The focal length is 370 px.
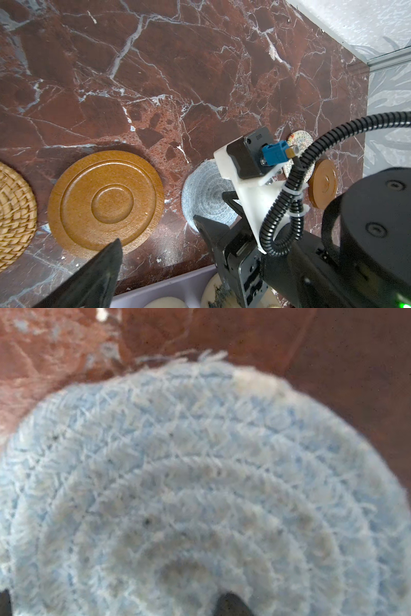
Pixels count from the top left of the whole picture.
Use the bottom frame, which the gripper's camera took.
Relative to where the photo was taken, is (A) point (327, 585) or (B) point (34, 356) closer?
(B) point (34, 356)

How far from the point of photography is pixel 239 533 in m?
0.10

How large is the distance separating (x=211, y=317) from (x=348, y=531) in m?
0.06

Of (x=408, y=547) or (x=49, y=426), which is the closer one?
(x=49, y=426)

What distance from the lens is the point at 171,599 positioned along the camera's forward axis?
104mm

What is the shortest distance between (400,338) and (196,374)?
4.4 centimetres

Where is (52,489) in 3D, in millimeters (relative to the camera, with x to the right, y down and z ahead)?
(-38, 7, 89)

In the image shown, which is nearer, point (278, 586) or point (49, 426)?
point (49, 426)

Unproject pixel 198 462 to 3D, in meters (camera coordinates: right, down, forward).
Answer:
(-0.003, 0.000, 0.092)

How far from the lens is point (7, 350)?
0.08 m

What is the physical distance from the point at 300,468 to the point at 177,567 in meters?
0.04

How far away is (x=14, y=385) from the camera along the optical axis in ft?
0.27

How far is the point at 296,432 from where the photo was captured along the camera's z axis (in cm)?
9.3

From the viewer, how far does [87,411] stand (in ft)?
0.28

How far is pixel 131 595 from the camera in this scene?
10.2 centimetres

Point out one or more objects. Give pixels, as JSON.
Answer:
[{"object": "grey-blue rope coaster", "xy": [211, 520]}]

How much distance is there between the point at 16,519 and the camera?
0.298ft
